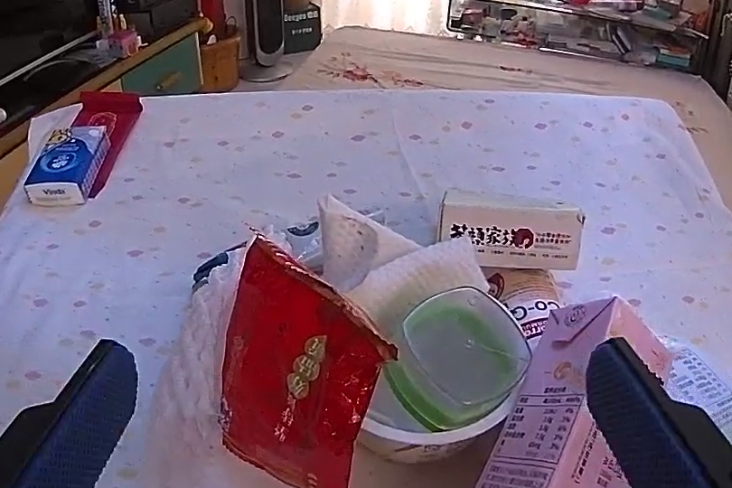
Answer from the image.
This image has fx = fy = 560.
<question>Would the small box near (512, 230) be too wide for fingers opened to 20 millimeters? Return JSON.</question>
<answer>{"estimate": true}</answer>
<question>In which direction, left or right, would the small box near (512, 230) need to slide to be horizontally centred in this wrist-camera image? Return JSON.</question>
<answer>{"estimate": "left"}</answer>
